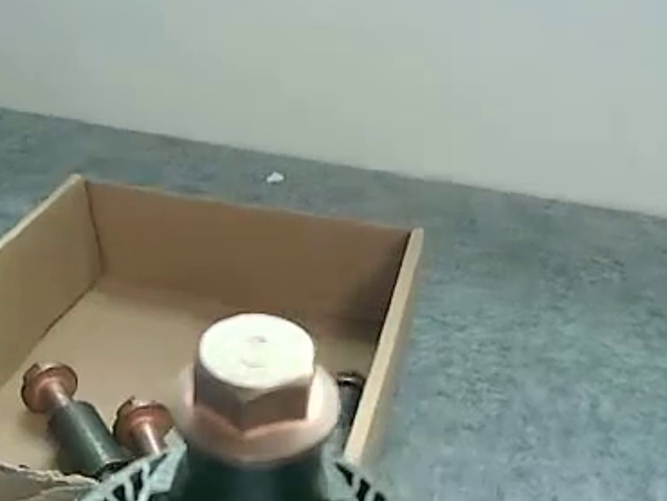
The actual distance between the spot at column 401, row 399 and the spot at column 128, row 159 is close to 25.5 cm.
Measured in 3D, the distance from the spot at column 635, row 428 to the spot at column 31, row 442 is 22.4 cm.
The spot at column 402, row 67 appears at a camera distance of 45.5 cm.
From where the picture was taken, the spot at column 401, row 399 is about 31.7 cm away.
The spot at column 635, row 428 is at a depth of 30.8 cm.
In camera coordinates, the spot at column 94, row 245 has a depth of 36.4 cm.
Seen from the camera, the spot at column 31, row 442 lies at a depth of 28.4 cm.
The photo places the spot at column 253, row 476 at a depth of 10.2 cm.
